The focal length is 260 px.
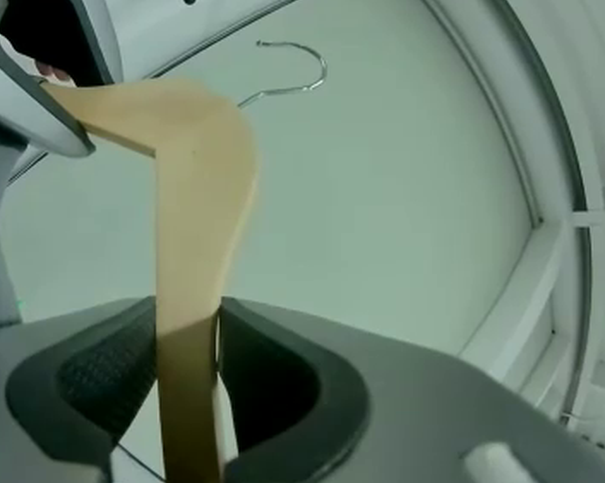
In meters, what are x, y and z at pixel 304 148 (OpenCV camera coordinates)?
(0.015, -0.263, 0.729)

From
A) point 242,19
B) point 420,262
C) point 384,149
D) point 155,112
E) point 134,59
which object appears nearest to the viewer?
point 155,112

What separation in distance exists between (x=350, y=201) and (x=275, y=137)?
0.300 meters

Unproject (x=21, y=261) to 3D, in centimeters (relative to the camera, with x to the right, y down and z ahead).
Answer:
(-77.5, 12.0, 47.1)

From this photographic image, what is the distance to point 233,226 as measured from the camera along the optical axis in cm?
10.6

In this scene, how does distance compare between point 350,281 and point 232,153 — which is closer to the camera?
point 232,153

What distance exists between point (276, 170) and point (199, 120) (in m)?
0.617

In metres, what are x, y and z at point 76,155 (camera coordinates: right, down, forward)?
(-0.112, -0.039, 0.091)

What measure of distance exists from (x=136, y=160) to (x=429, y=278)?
1.070 meters

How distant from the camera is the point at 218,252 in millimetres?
104

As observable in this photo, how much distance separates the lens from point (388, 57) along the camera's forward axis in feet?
2.707

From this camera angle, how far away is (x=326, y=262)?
81.3cm

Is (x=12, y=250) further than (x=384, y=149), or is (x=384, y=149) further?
(x=384, y=149)

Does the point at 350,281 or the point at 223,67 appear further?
the point at 350,281

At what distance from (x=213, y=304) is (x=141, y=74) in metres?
0.702

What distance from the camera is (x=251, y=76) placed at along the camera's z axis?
631 millimetres

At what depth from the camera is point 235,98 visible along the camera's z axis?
0.623 meters

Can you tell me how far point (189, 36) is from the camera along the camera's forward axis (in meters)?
0.494

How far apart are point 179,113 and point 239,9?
0.738 metres

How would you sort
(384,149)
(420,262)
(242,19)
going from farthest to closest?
(420,262) → (384,149) → (242,19)

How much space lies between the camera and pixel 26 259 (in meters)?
0.478

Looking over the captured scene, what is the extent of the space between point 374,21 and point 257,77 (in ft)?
1.840

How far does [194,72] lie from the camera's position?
1.842 feet
